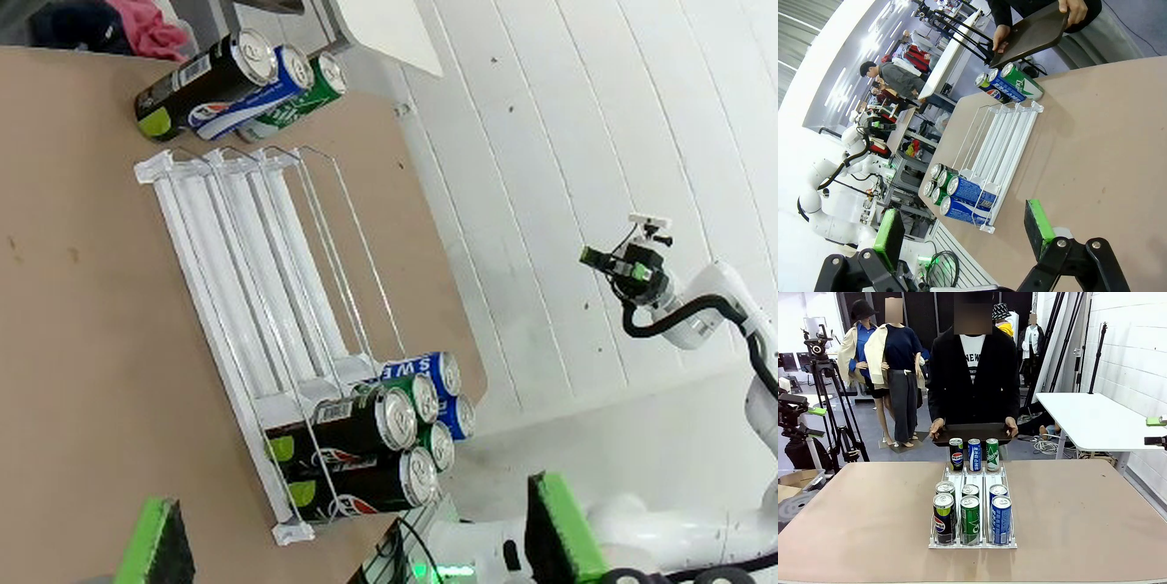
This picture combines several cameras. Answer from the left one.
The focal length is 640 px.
What is the depth value of the rack at x=253, y=279? Tell me briefly.
Answer:
The rack at x=253, y=279 sits about 64 cm away.
does the camera sit more than 300 cm from point x=610, y=170
Answer:
no
What's the distance to point x=682, y=16 from the camera position? Tell me briefly.
Answer:
I'd say 182 cm.
When you look at this picture and think about how far things are from the camera, which would you say is nearer, point x=67, y=413 or point x=350, y=451? Tell me briefly.
Answer:
Point x=67, y=413.
